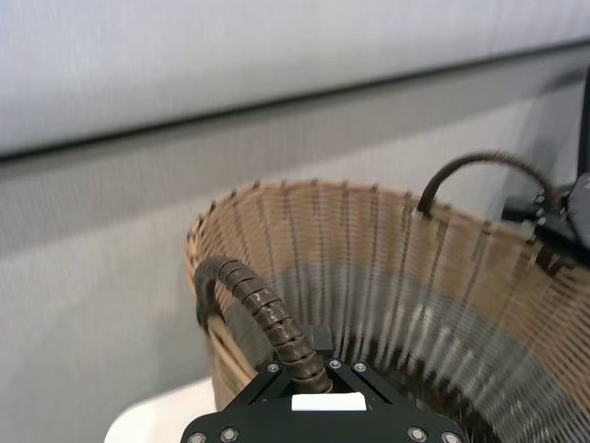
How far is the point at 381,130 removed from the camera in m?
0.689

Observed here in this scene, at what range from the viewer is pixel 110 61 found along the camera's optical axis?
1.243ft

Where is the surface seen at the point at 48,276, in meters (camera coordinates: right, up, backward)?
(-0.314, -0.066, -0.464)

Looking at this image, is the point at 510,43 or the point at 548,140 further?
the point at 548,140

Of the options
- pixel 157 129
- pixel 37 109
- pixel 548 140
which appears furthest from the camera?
pixel 548 140

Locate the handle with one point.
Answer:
(253, 305)

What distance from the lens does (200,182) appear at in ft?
1.730

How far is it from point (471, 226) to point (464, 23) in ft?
1.543

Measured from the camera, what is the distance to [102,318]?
539 millimetres

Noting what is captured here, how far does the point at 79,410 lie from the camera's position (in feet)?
1.951

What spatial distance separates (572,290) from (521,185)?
1008 mm

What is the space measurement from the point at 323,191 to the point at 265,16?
231 millimetres

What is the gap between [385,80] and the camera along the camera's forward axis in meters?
0.635

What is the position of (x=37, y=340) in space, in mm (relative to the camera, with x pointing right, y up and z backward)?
(-351, -159, -496)

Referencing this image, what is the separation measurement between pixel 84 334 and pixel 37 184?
24.4 cm

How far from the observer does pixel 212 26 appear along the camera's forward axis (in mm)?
421

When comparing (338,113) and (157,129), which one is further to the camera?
(338,113)

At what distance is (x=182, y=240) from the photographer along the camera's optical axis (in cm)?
55.6
